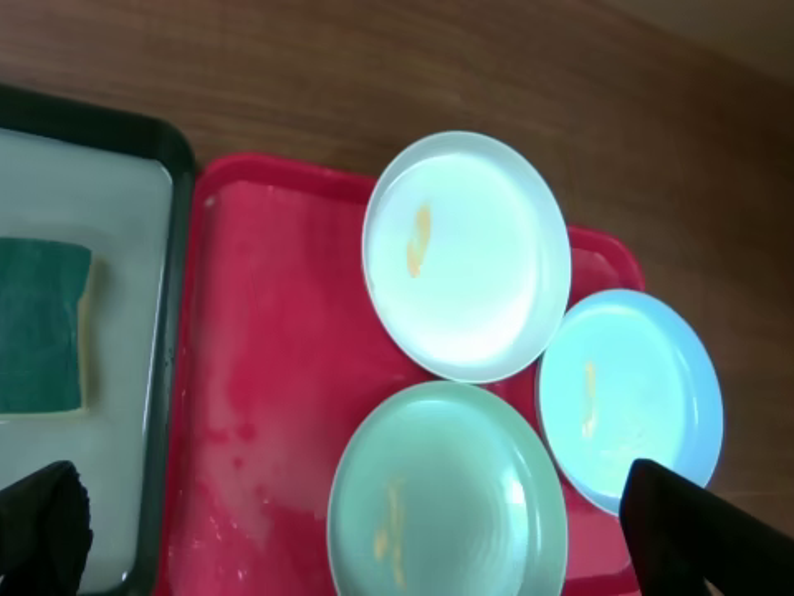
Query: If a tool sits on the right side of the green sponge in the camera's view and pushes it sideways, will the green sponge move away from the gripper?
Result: Yes
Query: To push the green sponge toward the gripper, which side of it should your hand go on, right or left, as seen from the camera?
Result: Left
